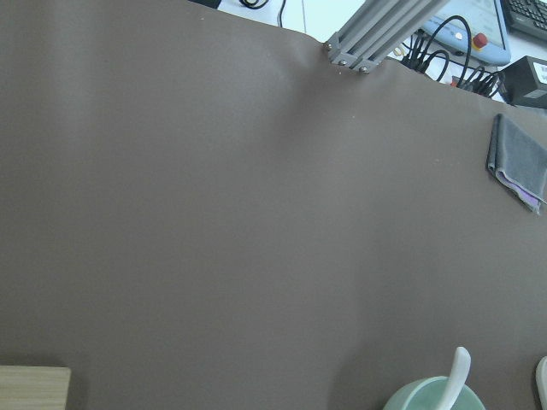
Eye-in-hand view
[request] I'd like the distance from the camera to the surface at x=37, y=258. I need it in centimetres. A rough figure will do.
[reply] The depth is 30cm.
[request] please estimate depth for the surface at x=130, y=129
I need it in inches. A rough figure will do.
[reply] 14in, roughly.
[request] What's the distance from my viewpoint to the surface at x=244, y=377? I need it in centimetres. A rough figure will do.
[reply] It's 35cm away.
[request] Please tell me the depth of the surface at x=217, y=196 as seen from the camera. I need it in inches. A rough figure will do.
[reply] Maybe 15in.
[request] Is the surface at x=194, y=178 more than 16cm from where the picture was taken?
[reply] Yes
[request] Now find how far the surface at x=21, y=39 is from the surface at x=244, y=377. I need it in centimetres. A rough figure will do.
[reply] Straight line: 35cm.
